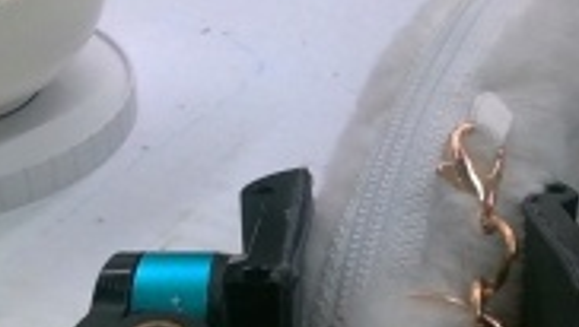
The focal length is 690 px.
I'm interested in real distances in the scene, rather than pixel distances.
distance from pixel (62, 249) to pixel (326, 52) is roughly 203 mm
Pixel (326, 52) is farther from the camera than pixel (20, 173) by 138 mm.
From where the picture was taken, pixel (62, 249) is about 238 mm away.
